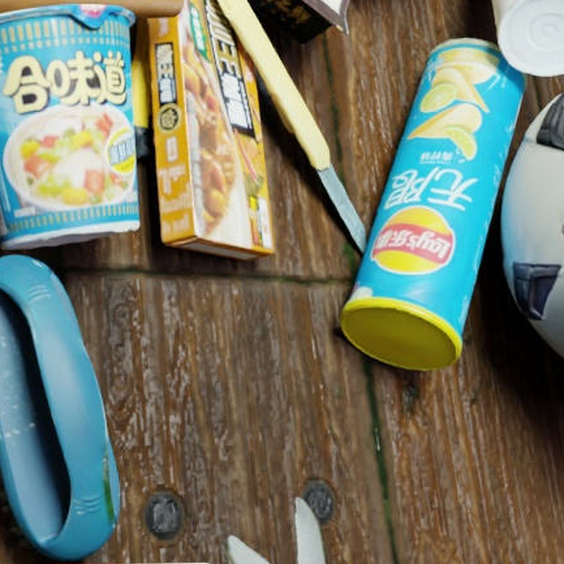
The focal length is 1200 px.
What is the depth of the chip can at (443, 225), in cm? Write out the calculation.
Edge pixels: (497, 47), (388, 365)
Physical size parallel to the image plane ≈ 21.0 cm
Size in pixels = √((497 − 388)² + (365 − 47)²) = 336 px
Distance = focal length × physical size ÷ size in pixels = 1200 × 21.0 ÷ 336 = 75.0 cm
